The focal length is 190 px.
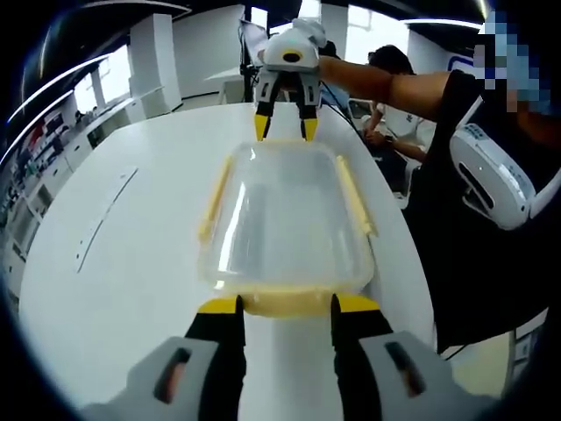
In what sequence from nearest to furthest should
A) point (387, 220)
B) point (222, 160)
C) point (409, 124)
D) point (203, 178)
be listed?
1. point (387, 220)
2. point (203, 178)
3. point (222, 160)
4. point (409, 124)

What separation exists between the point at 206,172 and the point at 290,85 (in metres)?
0.218

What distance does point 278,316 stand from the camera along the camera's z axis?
0.109 m

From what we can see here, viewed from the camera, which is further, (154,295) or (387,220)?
(387,220)

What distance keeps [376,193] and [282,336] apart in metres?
0.262

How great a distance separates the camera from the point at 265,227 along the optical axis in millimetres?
222

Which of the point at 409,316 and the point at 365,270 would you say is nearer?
the point at 365,270

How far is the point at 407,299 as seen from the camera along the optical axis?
16.9cm

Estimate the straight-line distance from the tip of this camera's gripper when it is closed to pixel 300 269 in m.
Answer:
0.062

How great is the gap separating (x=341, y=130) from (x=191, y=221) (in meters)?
0.435

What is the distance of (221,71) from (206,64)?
451 mm

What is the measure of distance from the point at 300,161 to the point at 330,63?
0.856 ft

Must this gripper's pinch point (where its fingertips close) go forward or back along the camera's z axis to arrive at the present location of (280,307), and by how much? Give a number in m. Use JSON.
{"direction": "back", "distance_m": 0.019}

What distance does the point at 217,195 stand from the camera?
0.560 feet

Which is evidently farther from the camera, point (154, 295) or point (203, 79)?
point (203, 79)

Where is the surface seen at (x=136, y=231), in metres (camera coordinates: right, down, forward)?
(-0.239, 0.036, 0.224)

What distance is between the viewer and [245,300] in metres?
0.105

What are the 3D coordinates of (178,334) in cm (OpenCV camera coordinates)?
(-11.4, 13.4, 14.0)

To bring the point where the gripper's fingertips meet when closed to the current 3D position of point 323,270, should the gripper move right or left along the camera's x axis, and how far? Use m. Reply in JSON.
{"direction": "right", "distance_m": 0.043}

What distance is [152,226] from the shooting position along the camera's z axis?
0.234 m

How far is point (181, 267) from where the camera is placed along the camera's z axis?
195mm

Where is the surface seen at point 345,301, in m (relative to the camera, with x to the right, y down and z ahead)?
(0.035, 0.053, 0.094)

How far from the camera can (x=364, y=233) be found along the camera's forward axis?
0.144 metres

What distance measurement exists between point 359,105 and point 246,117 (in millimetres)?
1527

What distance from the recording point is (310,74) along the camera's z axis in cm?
22.6

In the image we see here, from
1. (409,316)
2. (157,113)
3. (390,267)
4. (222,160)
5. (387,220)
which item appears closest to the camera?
(409,316)

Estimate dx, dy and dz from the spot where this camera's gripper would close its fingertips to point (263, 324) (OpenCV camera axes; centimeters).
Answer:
(-1.9, 6.4, 3.5)
